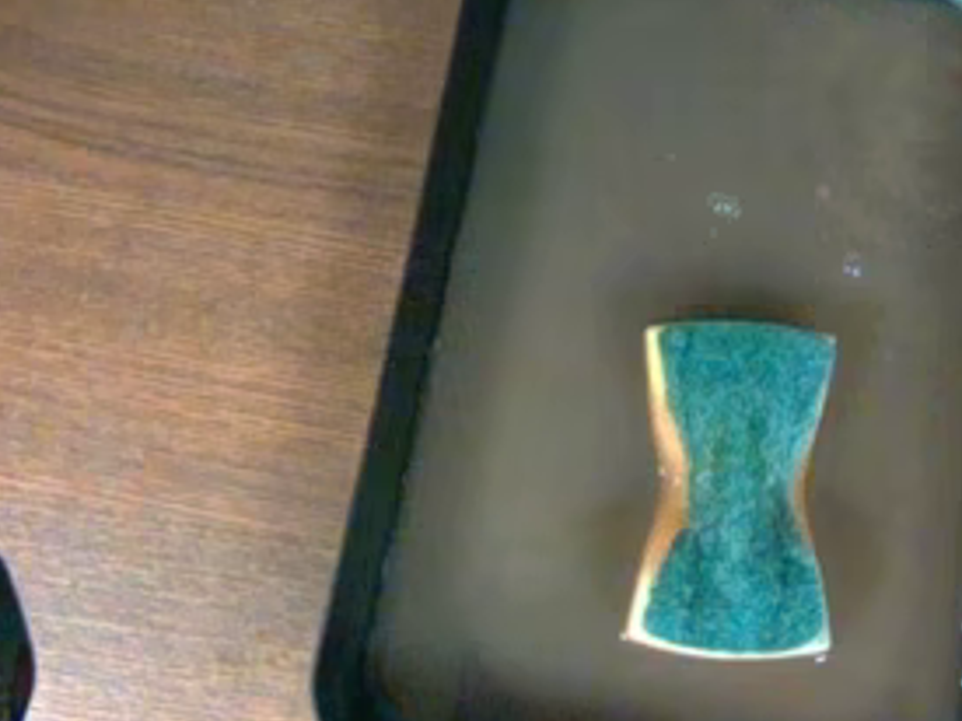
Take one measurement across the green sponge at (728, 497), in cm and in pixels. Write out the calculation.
Physical size ~ 9.2 cm
Opposite edges: (727, 659), (731, 320)
Size in pixels = sqrt((731 - 727)**2 + (659 - 320)**2) = 339 px
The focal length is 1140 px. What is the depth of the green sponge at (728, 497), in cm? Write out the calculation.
Distance from the camera = focal length * physical size / size in pixels = 1140 * 9.2 / 339 = 30.9 cm
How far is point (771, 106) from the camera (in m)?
0.380
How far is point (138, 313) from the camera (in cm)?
36.4
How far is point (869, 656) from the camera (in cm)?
33.2
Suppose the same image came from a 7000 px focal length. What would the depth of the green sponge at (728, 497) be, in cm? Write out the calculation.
Distance from the camera = focal length * physical size / size in pixels = 7000 * 9.2 / 339 = 190.0 cm
